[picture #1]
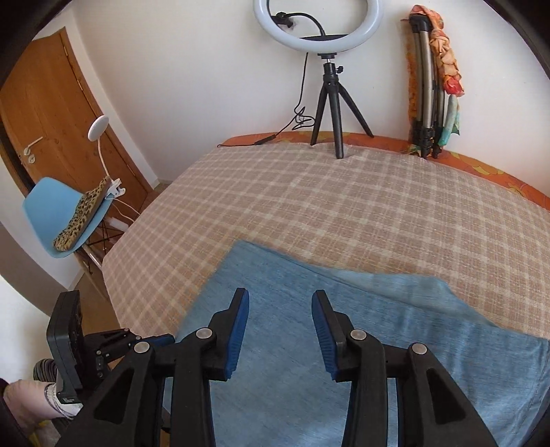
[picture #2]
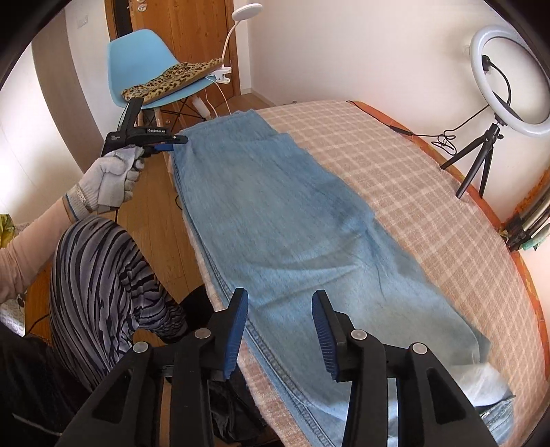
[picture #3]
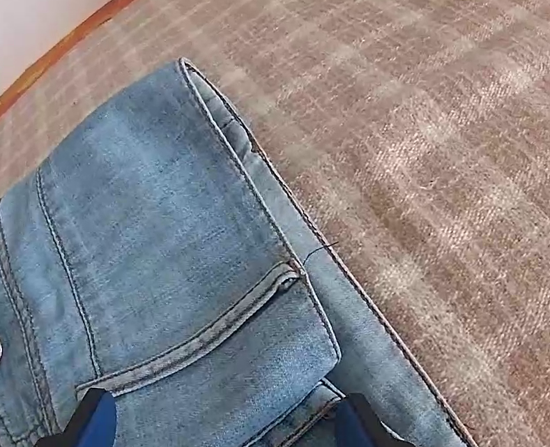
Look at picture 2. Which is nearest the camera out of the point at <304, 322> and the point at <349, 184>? The point at <304, 322>
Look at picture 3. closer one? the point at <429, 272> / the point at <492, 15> The point at <429, 272>
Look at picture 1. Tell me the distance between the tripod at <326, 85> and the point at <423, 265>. Around 366 millimetres
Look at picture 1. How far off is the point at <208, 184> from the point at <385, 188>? Around 405 millimetres
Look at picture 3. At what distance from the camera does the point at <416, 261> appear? Around 141 millimetres
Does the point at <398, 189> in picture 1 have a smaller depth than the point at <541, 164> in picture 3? Nope
